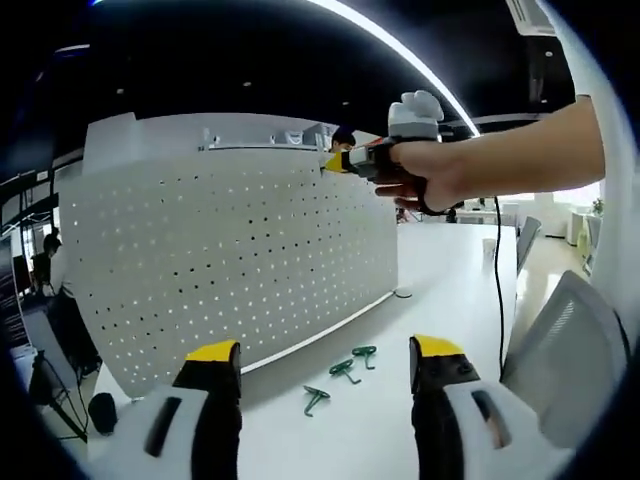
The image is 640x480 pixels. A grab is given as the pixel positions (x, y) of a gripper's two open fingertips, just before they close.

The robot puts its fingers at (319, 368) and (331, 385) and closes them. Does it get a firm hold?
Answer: No

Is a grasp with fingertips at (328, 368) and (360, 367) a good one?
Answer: No

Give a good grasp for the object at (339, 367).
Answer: [[334, 361], [349, 377]]

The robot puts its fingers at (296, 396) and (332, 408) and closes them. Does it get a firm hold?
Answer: No

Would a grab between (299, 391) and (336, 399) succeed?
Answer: Yes

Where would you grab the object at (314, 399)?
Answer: [[314, 410], [317, 383]]

